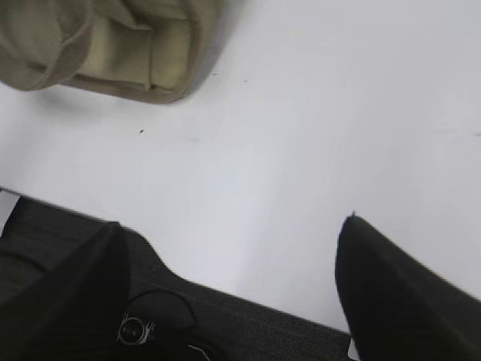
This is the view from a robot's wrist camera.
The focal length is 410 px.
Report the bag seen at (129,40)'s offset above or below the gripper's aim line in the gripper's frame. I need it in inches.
1.1 in up.

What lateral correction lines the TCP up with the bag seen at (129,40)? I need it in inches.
3.2 in left.

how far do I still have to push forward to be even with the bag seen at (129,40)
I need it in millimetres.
255 mm.

